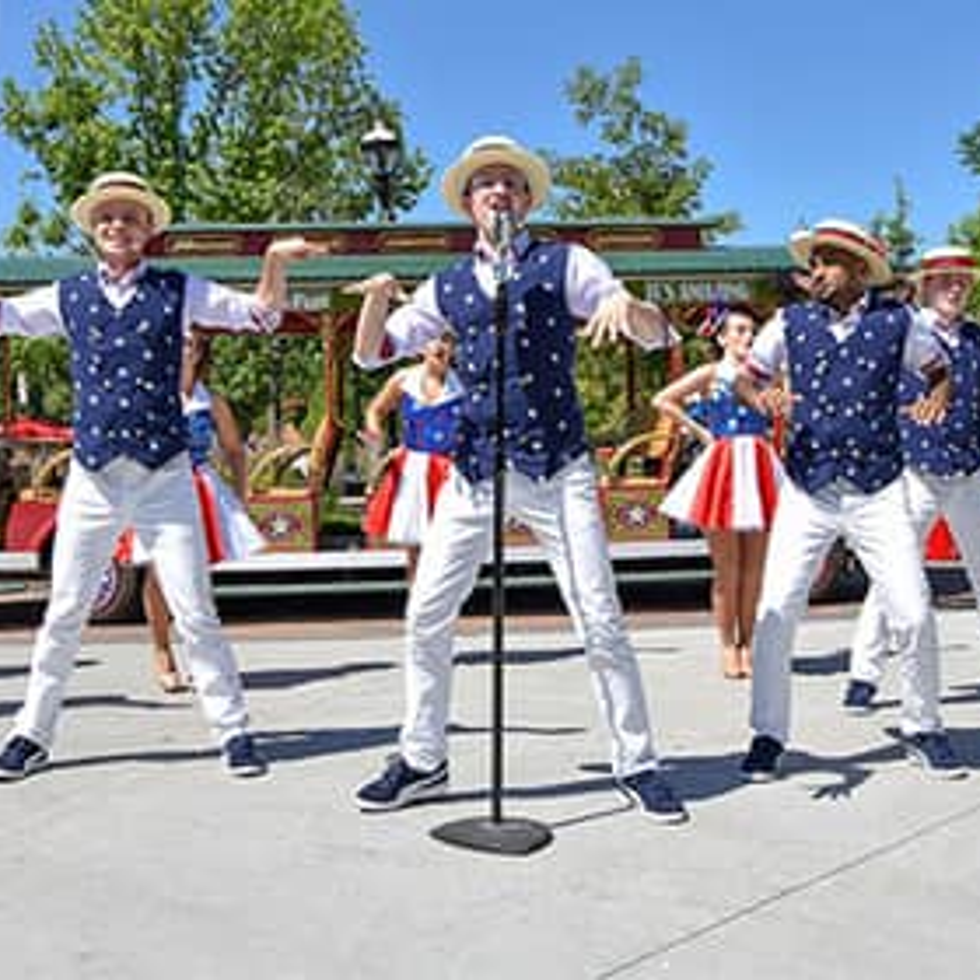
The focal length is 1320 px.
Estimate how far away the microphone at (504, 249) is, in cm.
391.4
